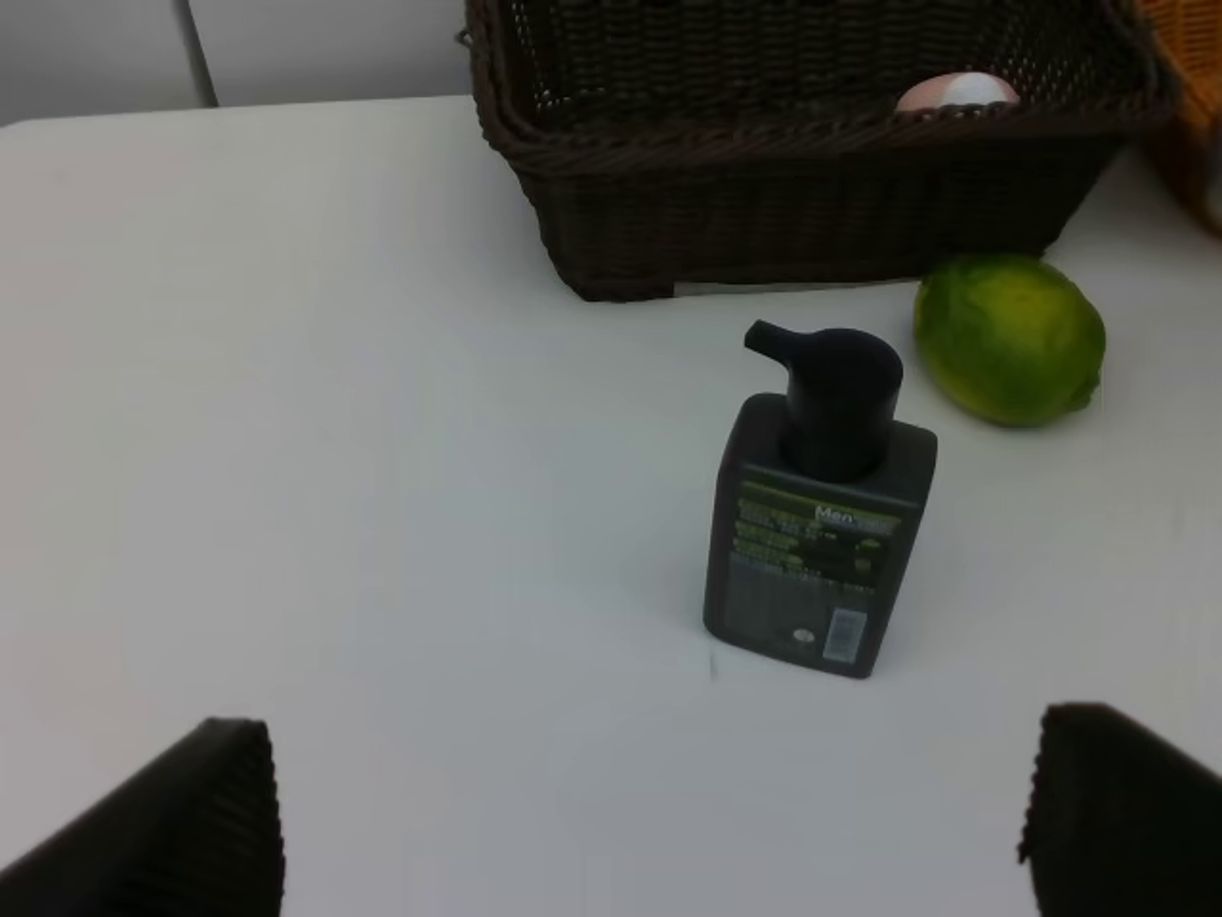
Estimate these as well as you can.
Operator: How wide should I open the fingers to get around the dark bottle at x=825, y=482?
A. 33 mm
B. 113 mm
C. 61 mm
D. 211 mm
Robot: C
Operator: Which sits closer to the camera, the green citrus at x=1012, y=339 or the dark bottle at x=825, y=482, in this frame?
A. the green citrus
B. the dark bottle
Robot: B
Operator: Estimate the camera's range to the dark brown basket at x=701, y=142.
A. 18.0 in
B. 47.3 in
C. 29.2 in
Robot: A
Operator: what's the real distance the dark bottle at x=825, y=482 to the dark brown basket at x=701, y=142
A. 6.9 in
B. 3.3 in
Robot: A
